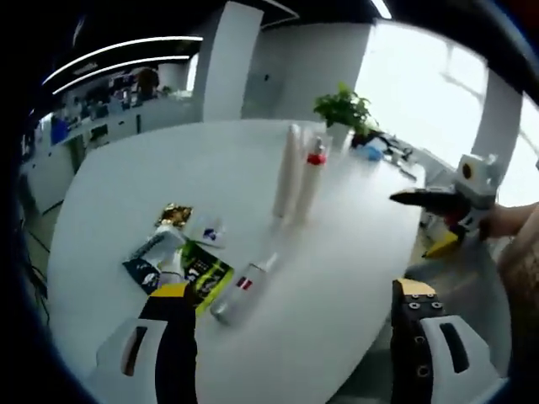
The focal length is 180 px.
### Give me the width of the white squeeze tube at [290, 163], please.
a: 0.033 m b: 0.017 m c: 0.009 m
a

